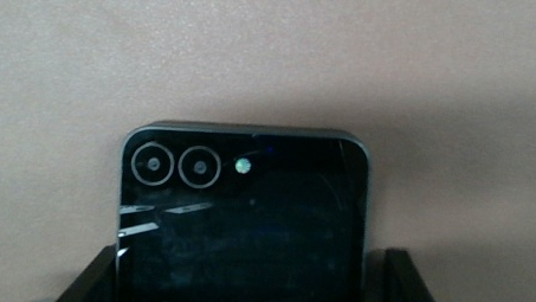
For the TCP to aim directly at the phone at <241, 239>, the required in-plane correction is 0.00 meters to the left and 0.02 meters up.
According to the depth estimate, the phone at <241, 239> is 0.13 meters from the camera.
